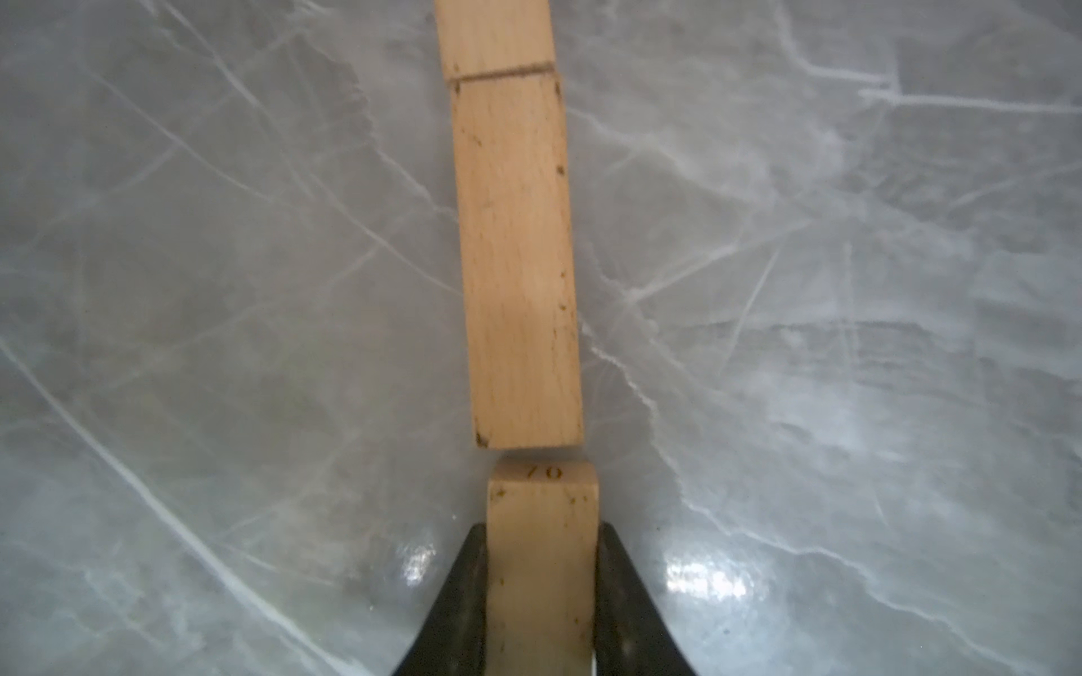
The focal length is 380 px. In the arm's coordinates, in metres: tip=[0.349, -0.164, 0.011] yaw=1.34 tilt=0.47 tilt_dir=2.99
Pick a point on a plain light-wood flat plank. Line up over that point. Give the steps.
Plain light-wood flat plank: at (542, 497)
Where the gripper would land: (539, 547)
Error right in the image ≈ 0.001 m
Error up in the image ≈ 0.017 m
Image right, in the arm's axes = (cos(yaw), sin(yaw)) = (cos(1.34), sin(1.34)) = (0.229, 0.973)
Image up, in the arm's axes = (-sin(yaw), cos(yaw)) = (-0.973, 0.229)
Move = error right × image right + error up × image up = 0.001 × (0.229, 0.973) + 0.017 × (-0.973, 0.229) = (-0.016, 0.005) m
Goal = tip + move = (0.349, -0.164) + (-0.016, 0.005) = (0.333, -0.159) m
Distance to move = √((-0.016)² + 0.005²) = 0.017 m
Lined up before the move (within 0.02 m)? 0.017 < 0.02, so yes
